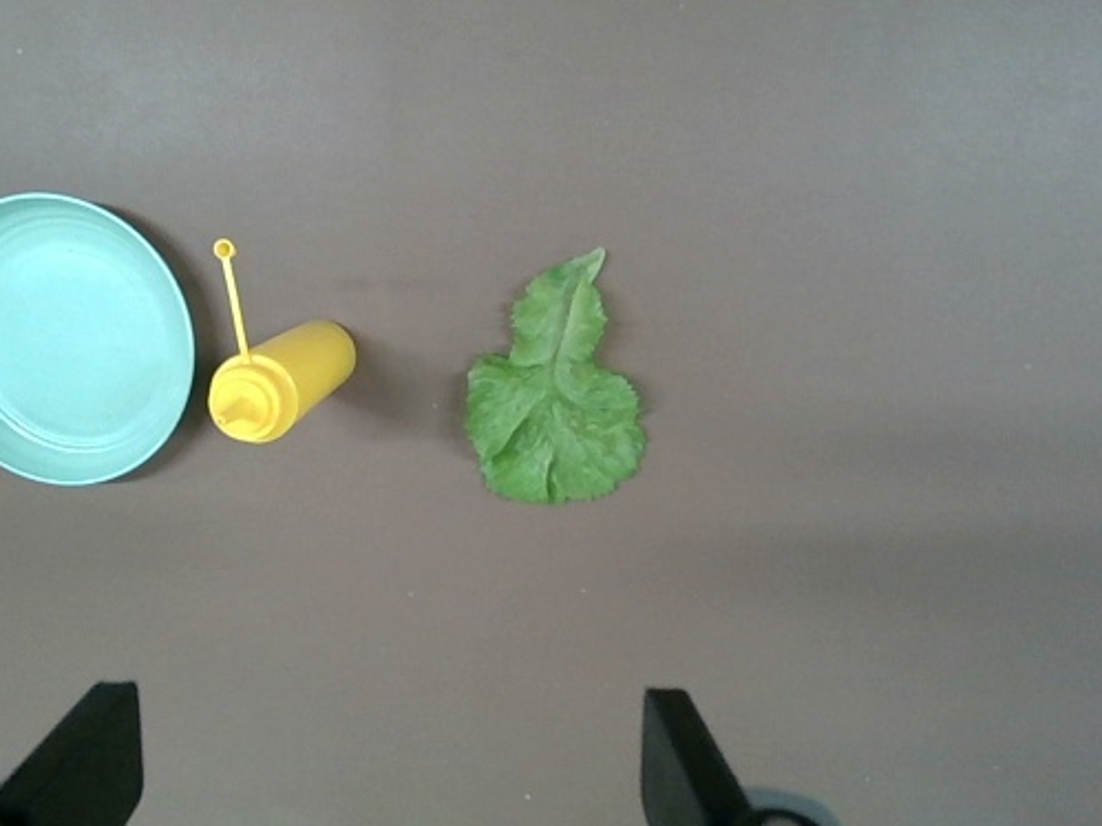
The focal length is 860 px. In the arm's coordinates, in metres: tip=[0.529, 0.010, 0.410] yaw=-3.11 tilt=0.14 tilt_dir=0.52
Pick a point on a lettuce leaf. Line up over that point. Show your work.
Lettuce leaf: at (559, 387)
Spot straight below the gripper: (508, 377)
Gap right in the picture ≈ 0.033 m
Gap up in the picture ≈ -0.007 m
Picture right, in the arm's axes = (cos(yaw), sin(yaw)) = (cos(-3.11), sin(-3.11)) = (-1.000, -0.032)
Picture up, in the arm's axes = (-sin(yaw), cos(yaw)) = (0.032, -1.000)
Move = gap right * picture right + gap up * picture up = 0.033 * (-1.000, -0.032) + (-0.007) * (0.032, -1.000) = (-0.033, 0.006) m
Goal = tip + move = (0.529, 0.010) + (-0.033, 0.006) = (0.496, 0.016) m
Distance to move = sqrt((-0.033)^2 + 0.006^2) = 0.034 m
Lined up to begin with (within 0.02 m)? 0.034 >= 0.02, so no
